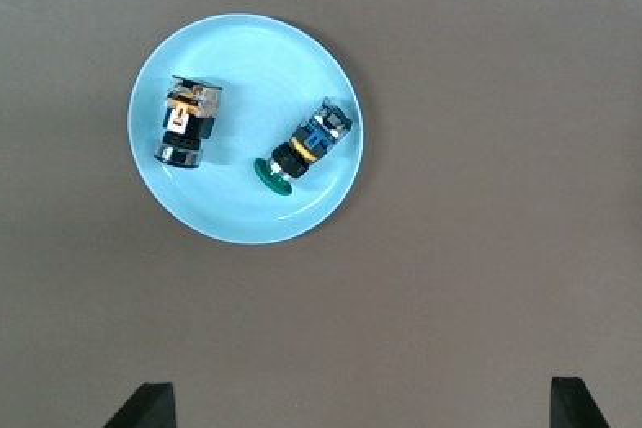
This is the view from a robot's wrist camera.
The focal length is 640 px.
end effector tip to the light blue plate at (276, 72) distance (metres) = 0.370
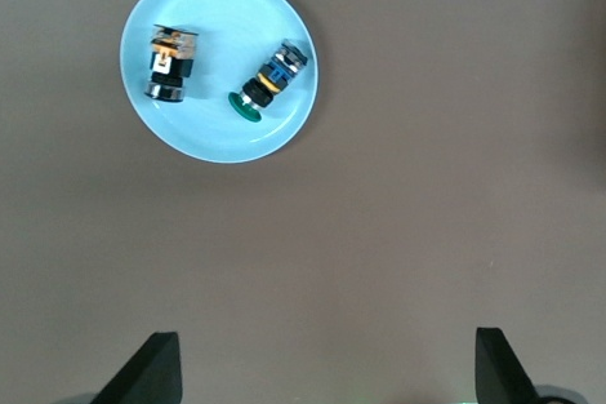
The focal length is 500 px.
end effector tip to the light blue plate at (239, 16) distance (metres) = 0.372
